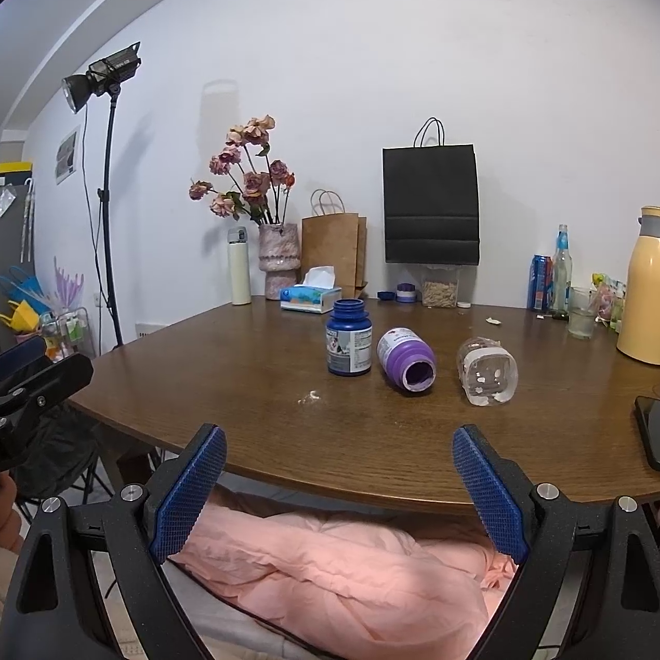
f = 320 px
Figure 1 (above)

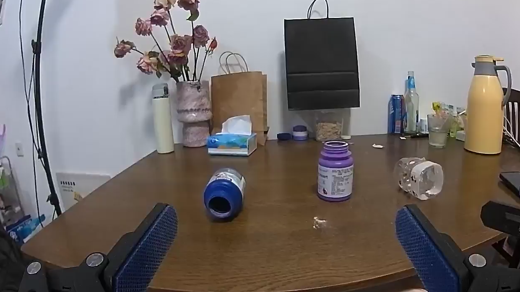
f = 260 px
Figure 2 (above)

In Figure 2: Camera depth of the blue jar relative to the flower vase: closer.
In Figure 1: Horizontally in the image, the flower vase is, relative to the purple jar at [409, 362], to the left.
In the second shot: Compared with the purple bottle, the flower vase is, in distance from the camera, farther.
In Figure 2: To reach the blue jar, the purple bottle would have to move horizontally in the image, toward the left.
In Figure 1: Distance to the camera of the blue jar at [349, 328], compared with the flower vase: closer.
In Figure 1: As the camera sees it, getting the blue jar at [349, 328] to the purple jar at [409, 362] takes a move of 67 mm to the right, 41 mm down and 57 mm back.
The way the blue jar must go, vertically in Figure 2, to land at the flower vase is up.
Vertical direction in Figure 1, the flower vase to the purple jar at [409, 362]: down.
